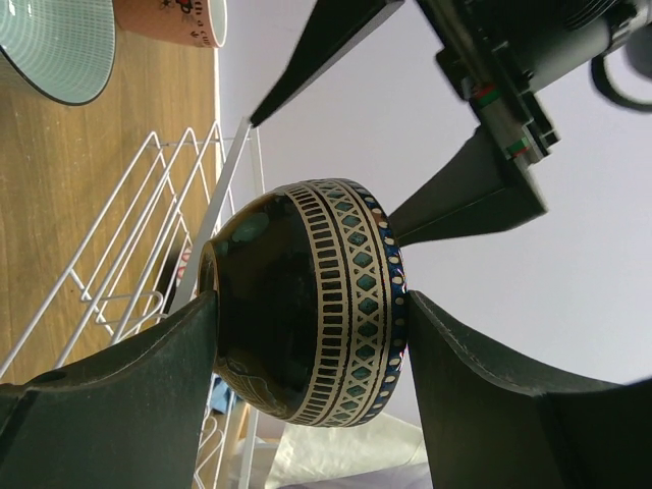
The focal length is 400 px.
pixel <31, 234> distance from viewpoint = 26.0 cm
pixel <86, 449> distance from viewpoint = 6.6 cm
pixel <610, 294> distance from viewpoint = 75.9 cm
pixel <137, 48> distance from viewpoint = 39.4 cm
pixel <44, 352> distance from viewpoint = 27.5 cm
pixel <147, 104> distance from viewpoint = 42.0 cm
